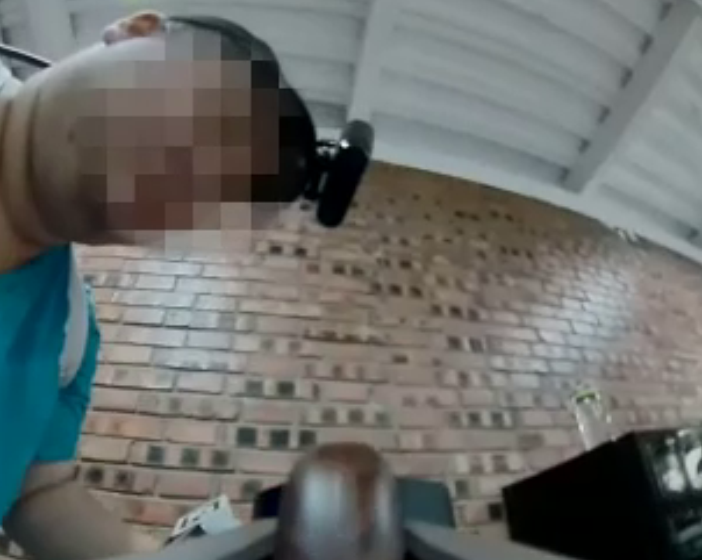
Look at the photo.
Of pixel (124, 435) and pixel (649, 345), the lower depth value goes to pixel (124, 435).
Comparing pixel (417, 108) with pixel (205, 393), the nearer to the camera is pixel (205, 393).
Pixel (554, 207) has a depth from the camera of 1.8 m.
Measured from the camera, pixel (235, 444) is 0.7 m away.
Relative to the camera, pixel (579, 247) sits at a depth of 1.6 m.
